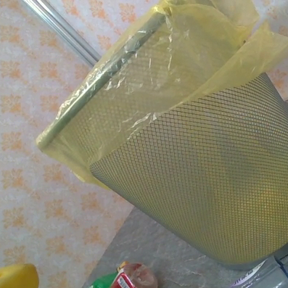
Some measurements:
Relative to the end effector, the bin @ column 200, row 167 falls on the right.
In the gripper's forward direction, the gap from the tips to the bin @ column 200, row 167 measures 170 mm.
